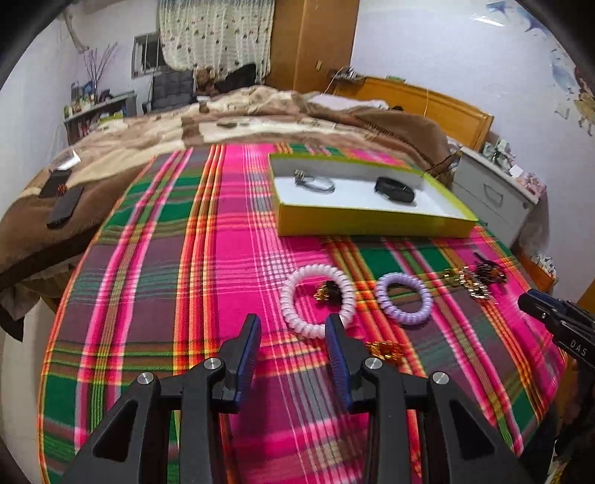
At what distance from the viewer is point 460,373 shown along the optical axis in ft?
0.408

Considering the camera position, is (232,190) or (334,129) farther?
(334,129)

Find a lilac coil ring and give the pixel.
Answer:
[404,303]

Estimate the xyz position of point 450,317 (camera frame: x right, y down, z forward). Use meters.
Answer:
(0.139, 0.051, 0.164)

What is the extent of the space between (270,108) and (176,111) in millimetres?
564

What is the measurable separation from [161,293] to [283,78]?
2.365 meters

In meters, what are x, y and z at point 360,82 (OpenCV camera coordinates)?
(0.557, -1.520, 1.454)

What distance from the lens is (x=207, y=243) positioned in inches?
7.68

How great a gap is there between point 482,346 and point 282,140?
721 millimetres

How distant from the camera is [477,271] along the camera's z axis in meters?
0.201

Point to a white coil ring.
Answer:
[318, 305]

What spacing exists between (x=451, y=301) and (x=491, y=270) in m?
0.079

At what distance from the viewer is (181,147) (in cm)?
54.8

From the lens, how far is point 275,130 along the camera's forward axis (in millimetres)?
706

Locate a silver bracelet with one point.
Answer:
(314, 182)

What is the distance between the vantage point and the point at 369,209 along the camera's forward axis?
205 millimetres

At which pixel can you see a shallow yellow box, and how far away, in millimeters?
(372, 222), 217 millimeters

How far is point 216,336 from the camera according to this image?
13.5 centimetres

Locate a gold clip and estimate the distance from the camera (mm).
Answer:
(387, 351), 133 mm

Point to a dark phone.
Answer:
(65, 210)

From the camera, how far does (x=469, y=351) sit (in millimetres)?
139

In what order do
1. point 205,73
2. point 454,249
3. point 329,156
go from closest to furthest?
point 454,249, point 329,156, point 205,73

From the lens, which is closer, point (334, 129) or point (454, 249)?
point (454, 249)
